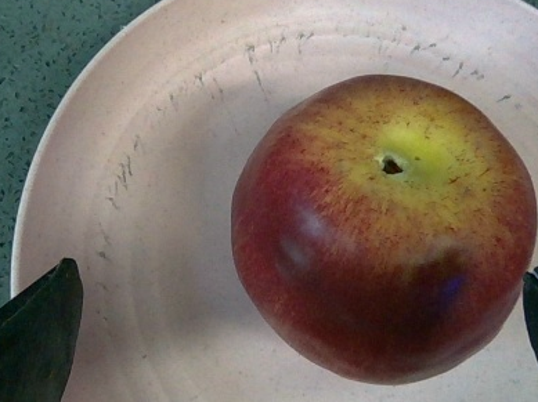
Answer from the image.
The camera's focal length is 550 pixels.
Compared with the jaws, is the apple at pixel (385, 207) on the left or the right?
right
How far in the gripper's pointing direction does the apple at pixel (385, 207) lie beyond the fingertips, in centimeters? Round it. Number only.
2
